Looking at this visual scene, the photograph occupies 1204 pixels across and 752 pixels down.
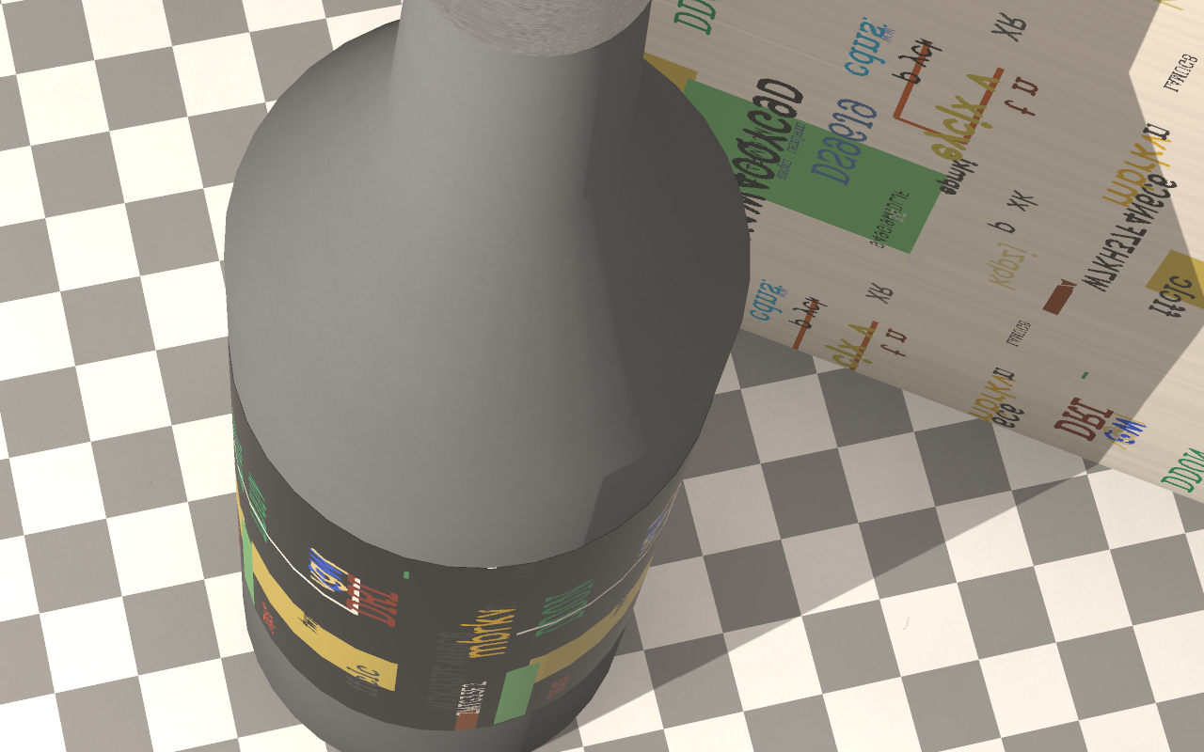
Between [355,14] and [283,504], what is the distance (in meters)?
0.202

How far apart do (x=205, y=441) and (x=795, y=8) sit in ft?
0.581

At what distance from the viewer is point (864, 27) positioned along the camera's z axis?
52.8 centimetres

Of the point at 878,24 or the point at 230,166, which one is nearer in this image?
the point at 878,24

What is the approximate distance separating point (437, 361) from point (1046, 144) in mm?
149

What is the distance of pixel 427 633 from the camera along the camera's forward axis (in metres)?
0.527

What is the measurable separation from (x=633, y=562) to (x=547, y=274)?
0.118m

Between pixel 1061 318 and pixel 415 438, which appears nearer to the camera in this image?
pixel 415 438

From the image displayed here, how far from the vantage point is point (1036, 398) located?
643 millimetres

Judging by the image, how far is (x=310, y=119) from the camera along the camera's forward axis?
44.4 centimetres

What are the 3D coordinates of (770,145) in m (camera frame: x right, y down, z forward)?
(0.030, -0.041, 0.581)

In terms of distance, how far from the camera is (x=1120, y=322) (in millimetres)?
597

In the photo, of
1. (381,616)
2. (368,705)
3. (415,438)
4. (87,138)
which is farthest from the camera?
(87,138)

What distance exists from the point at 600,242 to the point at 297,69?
0.867ft

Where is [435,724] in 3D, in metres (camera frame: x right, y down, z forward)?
(-0.030, 0.063, 0.588)

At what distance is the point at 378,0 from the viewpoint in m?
0.683

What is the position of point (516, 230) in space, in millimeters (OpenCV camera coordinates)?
(-11, -19, 416)

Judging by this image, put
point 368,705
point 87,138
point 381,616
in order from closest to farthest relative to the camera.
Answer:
point 381,616 → point 368,705 → point 87,138

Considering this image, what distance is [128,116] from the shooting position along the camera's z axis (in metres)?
0.670

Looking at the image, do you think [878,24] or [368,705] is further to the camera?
[368,705]

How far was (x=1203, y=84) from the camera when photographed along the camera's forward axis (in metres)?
0.505

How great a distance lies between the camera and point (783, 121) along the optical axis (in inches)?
22.47

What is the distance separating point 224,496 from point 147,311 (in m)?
0.042
